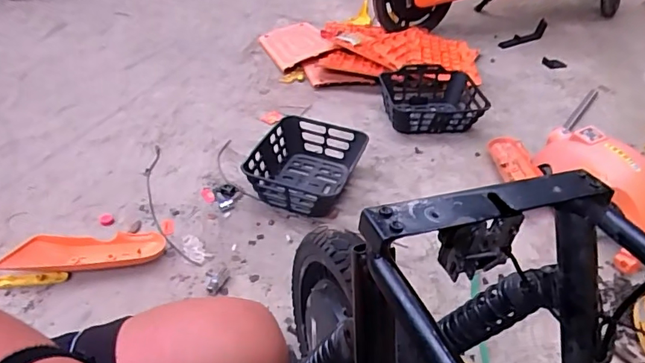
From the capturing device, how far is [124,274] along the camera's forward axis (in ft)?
3.703

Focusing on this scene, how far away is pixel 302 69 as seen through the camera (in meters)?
2.014

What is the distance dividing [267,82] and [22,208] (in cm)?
103.0

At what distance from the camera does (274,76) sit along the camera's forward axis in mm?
1995

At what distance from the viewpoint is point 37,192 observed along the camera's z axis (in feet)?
4.337

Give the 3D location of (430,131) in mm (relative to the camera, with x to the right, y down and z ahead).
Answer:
(387, -178, 1752)

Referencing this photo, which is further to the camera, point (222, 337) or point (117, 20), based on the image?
point (117, 20)

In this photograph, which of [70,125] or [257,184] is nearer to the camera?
[257,184]

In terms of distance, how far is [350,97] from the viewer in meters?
1.941

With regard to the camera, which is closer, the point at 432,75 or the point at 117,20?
the point at 432,75

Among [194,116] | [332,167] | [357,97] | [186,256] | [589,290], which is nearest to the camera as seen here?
[589,290]

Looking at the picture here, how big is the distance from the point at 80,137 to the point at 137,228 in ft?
1.602

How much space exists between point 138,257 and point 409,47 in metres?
1.450

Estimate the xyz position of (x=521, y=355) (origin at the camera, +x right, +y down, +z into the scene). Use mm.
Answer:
(434, 379, 1026)

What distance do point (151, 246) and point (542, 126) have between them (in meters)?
1.483

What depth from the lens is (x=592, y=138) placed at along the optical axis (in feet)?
4.381

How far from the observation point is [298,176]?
1.468m

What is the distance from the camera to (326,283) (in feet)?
2.462

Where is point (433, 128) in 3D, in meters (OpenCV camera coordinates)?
(0.395, -0.188, 1.728)

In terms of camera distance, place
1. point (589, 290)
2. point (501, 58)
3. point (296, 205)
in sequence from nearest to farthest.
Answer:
point (589, 290)
point (296, 205)
point (501, 58)

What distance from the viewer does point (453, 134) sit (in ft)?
5.883

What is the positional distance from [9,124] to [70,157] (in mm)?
337

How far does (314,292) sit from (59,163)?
1.019 meters
